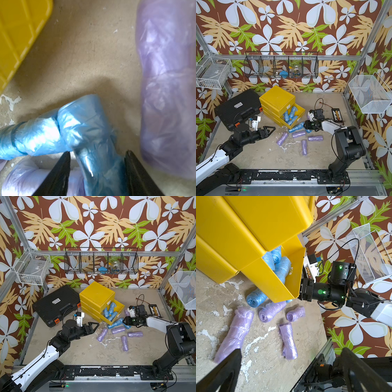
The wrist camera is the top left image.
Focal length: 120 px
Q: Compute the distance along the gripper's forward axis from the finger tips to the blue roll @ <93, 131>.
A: 0.2 in
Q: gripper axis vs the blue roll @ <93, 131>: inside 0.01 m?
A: No
